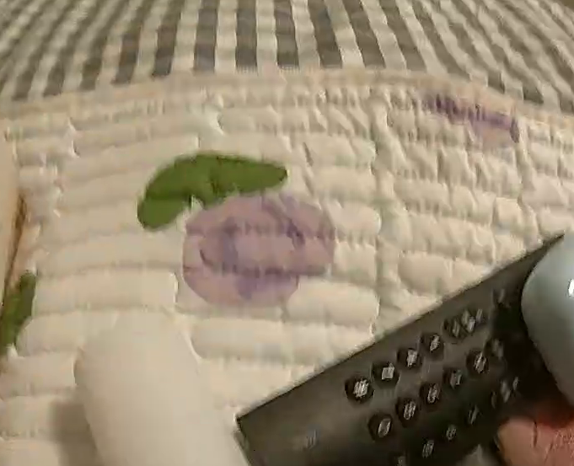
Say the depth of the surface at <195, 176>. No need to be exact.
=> Approximately 183 mm.
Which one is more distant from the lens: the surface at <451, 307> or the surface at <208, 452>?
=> The surface at <451, 307>.
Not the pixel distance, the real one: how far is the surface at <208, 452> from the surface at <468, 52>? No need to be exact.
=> Approximately 219 mm.
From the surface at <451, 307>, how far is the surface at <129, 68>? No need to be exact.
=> Approximately 172 mm.
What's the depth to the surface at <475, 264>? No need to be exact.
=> Approximately 172 mm.
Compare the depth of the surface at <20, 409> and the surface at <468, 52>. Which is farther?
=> The surface at <468, 52>.
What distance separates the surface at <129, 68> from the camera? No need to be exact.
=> Approximately 226 mm.
